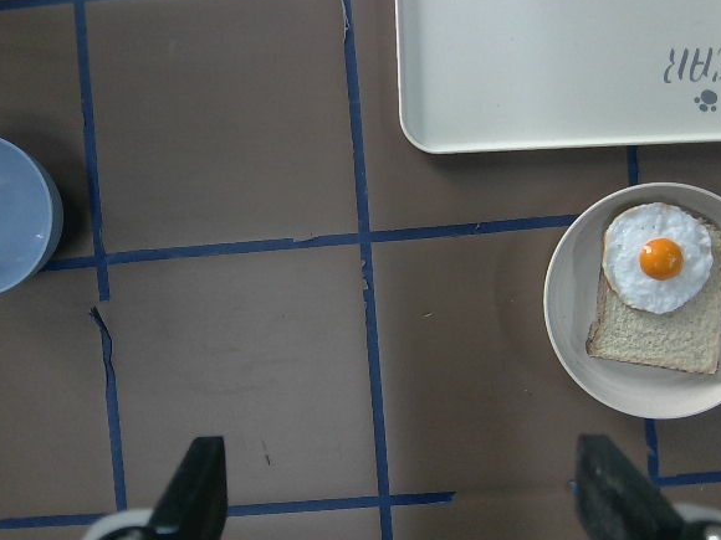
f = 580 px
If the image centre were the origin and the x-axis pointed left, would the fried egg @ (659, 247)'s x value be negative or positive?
Negative
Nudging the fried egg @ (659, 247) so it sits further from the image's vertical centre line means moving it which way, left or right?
Right
